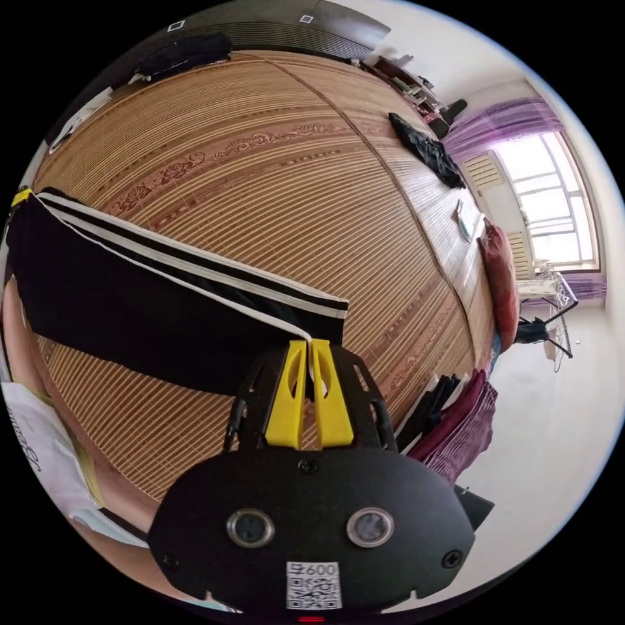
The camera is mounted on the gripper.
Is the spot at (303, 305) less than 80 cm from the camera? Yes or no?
Yes.
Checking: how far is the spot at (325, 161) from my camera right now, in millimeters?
352 mm, roughly.
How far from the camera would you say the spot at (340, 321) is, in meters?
0.350 m from the camera.
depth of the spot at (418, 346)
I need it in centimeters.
The spot at (418, 346) sits about 43.8 cm away.
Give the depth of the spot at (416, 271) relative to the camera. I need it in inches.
Around 18.3 in.
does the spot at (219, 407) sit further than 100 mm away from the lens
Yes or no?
Yes.
